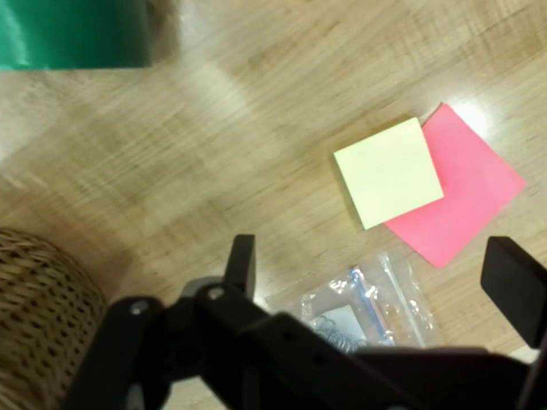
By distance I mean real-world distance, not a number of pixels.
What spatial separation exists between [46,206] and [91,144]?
0.161 feet

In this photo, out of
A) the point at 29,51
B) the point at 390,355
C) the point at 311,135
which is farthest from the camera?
the point at 311,135

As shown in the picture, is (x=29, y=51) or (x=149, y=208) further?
(x=149, y=208)

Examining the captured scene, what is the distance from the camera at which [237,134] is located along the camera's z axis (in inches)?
9.61

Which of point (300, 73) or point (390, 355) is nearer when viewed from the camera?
point (390, 355)

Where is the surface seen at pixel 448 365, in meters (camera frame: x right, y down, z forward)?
(0.038, 0.035, 0.088)

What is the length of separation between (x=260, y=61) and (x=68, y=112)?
0.362 ft

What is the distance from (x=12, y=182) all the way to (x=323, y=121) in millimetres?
184

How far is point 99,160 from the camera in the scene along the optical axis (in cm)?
24.8

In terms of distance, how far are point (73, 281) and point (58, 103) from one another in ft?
0.336

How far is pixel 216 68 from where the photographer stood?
0.760ft

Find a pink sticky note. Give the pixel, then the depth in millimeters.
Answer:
(467,188), 254 millimeters

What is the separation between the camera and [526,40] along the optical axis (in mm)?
228

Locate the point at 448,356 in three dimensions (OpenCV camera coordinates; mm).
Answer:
(39, 34, 91)

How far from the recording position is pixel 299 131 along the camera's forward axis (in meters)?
0.244

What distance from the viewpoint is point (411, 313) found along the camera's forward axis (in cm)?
28.4

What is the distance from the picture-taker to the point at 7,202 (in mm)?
254

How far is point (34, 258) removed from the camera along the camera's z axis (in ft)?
0.792
